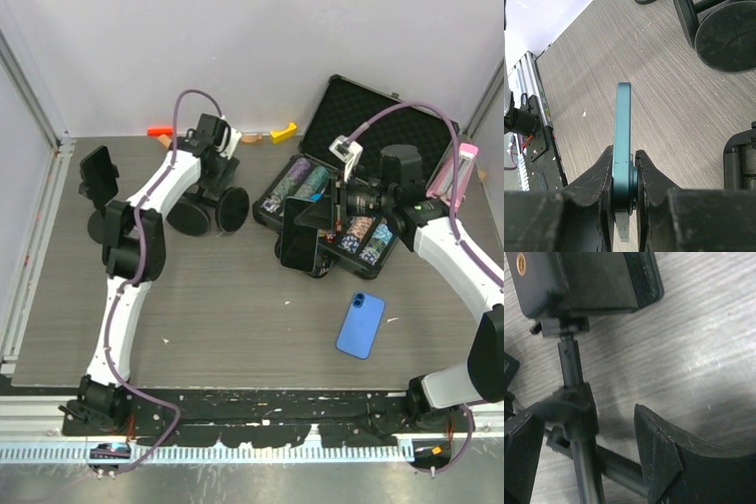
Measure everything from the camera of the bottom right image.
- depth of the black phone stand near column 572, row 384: 12.5 cm
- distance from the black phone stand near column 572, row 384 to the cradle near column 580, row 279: 5.7 cm
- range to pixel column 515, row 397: 16.8 cm
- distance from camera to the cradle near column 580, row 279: 9.2 cm
